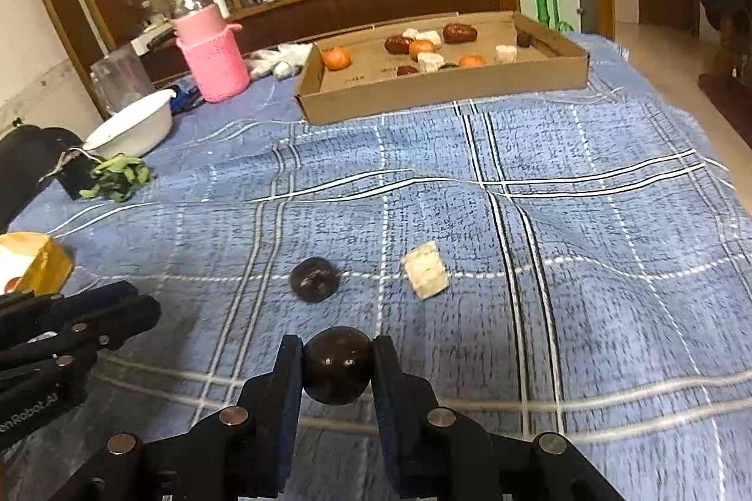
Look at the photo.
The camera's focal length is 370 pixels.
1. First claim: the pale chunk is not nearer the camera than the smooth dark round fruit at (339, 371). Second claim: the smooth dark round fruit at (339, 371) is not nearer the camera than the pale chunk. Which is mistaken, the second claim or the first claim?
The second claim
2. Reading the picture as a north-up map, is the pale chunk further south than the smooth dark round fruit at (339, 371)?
No
